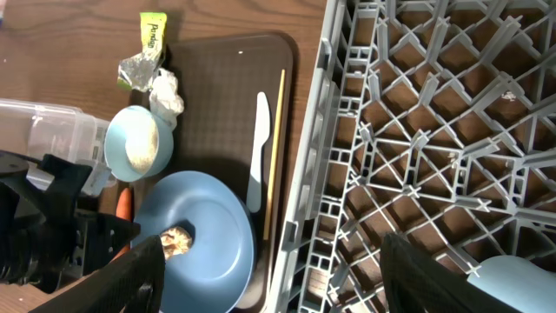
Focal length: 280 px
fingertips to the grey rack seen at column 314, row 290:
29.8 centimetres
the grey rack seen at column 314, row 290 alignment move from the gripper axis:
right: 4.8 centimetres, down: 23.2 centimetres
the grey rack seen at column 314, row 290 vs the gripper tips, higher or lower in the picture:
lower
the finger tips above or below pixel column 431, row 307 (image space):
above
